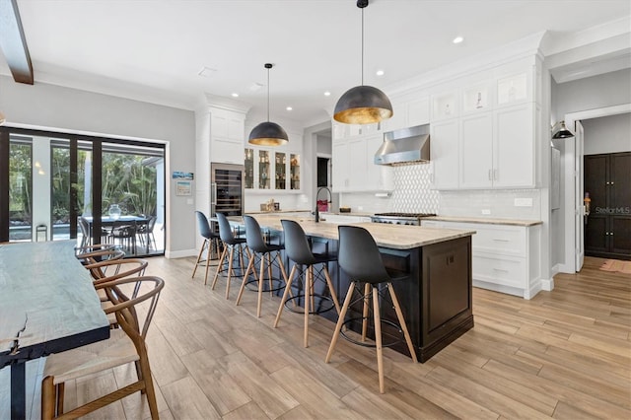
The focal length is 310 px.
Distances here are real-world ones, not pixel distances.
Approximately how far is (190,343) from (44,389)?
4.54ft

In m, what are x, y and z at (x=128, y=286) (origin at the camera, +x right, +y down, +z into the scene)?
(-2.59, 1.06, 4.30)

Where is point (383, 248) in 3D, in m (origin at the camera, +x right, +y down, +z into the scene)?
(0.53, 0.31, 2.44)

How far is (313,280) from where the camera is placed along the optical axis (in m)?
3.09

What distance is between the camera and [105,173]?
555 cm

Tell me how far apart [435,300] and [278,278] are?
1.97 meters

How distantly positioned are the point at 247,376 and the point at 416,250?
142 centimetres

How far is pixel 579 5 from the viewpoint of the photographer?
3.05 meters

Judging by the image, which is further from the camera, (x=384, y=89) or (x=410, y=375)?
(x=384, y=89)

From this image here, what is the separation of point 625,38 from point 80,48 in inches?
252

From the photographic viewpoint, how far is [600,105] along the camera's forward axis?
14.1ft

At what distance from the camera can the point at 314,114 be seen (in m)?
7.05

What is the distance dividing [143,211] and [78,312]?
5477mm

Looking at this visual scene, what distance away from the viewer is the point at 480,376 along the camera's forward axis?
80.0 inches

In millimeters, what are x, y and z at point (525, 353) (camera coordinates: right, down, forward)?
(1569, 1074, 2326)

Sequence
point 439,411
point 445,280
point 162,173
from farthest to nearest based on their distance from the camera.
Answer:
point 162,173 > point 445,280 > point 439,411

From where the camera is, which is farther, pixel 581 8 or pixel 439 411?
pixel 581 8

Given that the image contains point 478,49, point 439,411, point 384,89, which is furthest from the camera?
point 384,89

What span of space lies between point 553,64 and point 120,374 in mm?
5579

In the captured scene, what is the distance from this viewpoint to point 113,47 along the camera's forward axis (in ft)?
12.8

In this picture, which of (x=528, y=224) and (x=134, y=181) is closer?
(x=528, y=224)

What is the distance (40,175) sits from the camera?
4.94 meters

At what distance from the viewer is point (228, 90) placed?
5.45 metres
